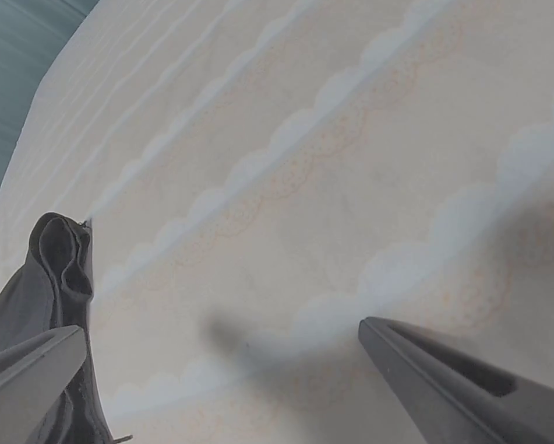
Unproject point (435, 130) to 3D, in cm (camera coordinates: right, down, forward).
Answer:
(5.7, -3.0, 10.0)

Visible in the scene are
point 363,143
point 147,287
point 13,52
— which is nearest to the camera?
point 363,143

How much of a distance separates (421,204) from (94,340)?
0.194 metres

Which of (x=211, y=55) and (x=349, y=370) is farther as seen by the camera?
(x=211, y=55)

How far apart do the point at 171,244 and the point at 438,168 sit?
5.06 inches

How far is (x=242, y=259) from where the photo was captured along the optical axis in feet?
0.422

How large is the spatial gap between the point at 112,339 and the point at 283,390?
0.114m

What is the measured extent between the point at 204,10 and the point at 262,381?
0.283 meters

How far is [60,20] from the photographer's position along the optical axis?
1.039m

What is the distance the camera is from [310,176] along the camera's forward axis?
12.3 centimetres

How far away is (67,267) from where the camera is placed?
181 millimetres

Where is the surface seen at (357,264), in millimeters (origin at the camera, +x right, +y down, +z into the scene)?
(27, 14, 103)

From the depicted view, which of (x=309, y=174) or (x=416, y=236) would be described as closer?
(x=416, y=236)

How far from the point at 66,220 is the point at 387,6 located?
248 millimetres

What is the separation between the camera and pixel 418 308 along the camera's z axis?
8.9 cm

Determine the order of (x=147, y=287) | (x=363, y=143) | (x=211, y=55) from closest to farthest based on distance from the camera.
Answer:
(x=363, y=143) < (x=147, y=287) < (x=211, y=55)

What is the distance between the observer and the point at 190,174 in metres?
0.165

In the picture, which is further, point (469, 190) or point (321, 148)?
point (321, 148)

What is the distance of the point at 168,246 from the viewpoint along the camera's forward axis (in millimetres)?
157

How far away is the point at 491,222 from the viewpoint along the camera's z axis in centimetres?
8.4

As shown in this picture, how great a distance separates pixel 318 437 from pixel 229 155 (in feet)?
0.421

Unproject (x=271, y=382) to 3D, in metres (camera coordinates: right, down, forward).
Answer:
(0.000, 0.058, 0.104)

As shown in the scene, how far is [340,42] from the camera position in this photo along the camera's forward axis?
0.134m
